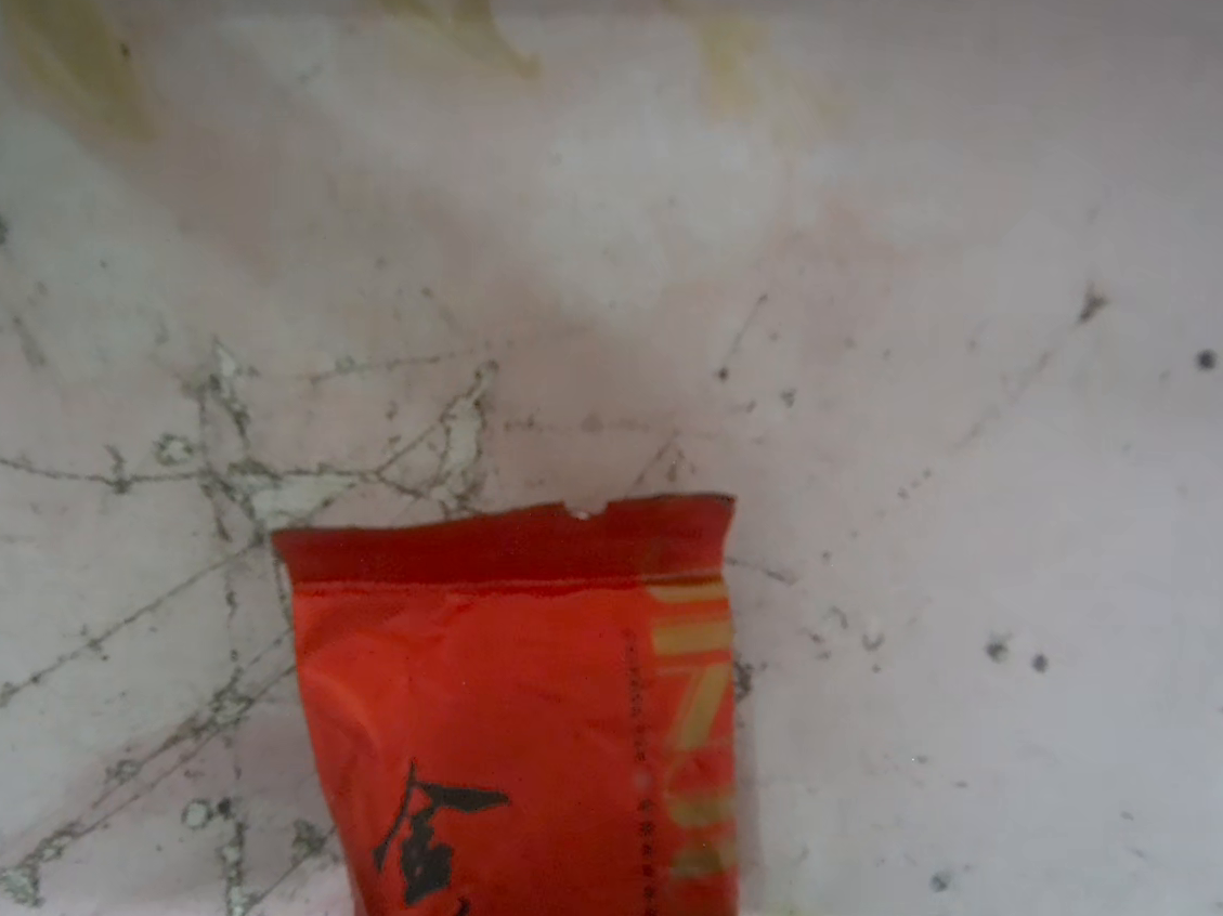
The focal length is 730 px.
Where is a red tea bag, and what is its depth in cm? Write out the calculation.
Location: (515, 651)
Edge pixels: (348, 867), (735, 863)
Apparent size = sqrt((735 - 348)**2 + (867 - 863)**2) = 387 px
Physical size ~ 4.8 cm
Depth = focal length * physical size / apparent size = 730 * 4.8 / 387 = 9.1 cm
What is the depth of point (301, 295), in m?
0.093
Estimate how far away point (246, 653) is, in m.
0.103
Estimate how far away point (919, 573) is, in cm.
9.9
